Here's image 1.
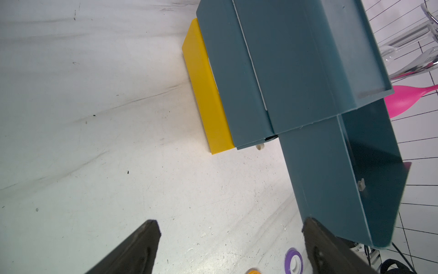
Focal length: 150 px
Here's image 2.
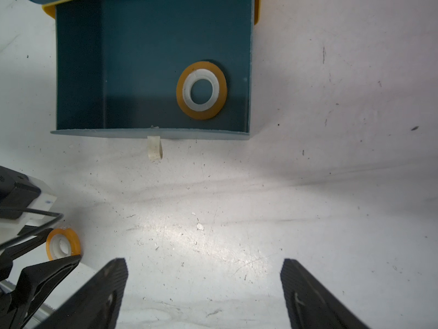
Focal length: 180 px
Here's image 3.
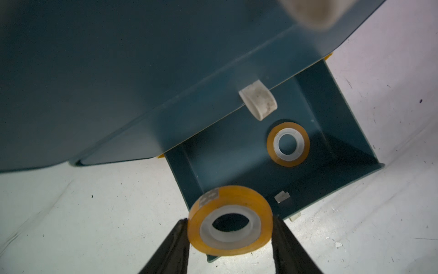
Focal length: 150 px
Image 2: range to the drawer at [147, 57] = 21.7 cm.
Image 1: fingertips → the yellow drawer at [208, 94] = 19.2 cm.
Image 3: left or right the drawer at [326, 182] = Right.
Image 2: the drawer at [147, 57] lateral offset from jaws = 7.0 cm to the left.
